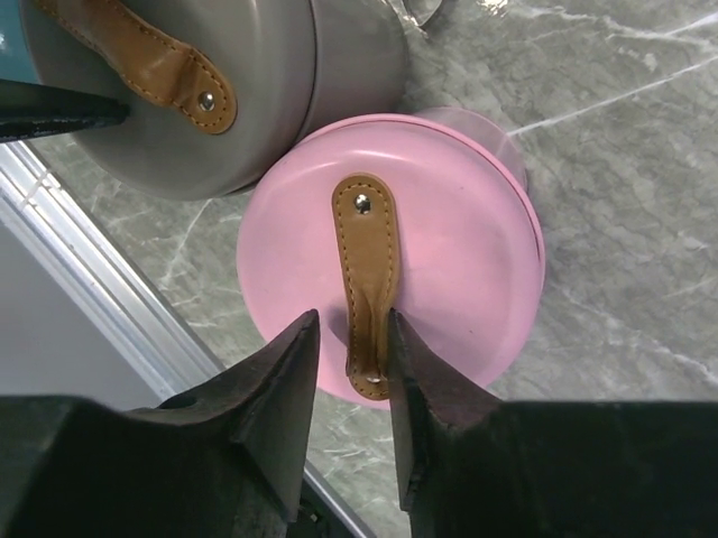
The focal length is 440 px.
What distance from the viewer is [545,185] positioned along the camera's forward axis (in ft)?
0.882

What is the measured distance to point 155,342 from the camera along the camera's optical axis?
42.1cm

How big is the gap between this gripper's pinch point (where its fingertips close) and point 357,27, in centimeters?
11.5

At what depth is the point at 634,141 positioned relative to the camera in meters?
0.247

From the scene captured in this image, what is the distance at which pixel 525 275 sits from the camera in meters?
0.128

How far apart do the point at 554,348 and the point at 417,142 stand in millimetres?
232

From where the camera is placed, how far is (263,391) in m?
0.082

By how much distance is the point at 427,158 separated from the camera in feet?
0.405

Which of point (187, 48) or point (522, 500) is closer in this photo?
point (522, 500)

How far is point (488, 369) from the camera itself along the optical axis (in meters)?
0.141

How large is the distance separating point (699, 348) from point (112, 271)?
0.465 metres

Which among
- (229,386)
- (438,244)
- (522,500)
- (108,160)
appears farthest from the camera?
(108,160)

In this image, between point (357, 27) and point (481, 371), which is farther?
point (357, 27)

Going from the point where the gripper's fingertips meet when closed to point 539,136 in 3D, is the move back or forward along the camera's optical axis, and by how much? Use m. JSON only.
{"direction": "forward", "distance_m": 0.111}

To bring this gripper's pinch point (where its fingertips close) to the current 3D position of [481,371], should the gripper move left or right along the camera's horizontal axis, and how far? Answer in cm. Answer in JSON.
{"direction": "right", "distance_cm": 4.2}

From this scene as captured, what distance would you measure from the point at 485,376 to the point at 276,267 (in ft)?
0.258

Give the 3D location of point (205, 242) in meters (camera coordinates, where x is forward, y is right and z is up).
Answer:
(0.362, -0.133, 0.020)

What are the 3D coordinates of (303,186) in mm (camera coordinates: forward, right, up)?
(137, -20, 25)

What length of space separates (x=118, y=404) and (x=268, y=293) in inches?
16.42

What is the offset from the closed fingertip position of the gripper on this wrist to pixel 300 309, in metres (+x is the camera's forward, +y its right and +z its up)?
(0.008, -0.019, 0.003)

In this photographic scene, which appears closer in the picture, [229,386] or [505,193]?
[229,386]

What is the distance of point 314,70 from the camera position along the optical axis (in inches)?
5.66

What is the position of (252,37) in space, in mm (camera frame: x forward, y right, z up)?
(126, -33, 66)

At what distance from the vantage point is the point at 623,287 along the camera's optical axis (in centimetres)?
27.6

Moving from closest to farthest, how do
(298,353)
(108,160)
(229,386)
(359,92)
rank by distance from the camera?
(229,386)
(298,353)
(108,160)
(359,92)

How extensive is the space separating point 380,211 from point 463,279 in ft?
0.105

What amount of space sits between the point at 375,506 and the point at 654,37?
41.7 cm
